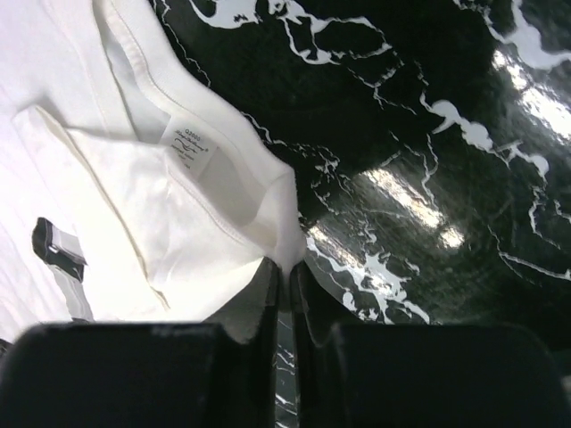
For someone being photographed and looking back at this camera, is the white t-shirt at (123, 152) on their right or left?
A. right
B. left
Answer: A. right
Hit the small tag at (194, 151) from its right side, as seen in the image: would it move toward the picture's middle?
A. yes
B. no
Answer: B. no
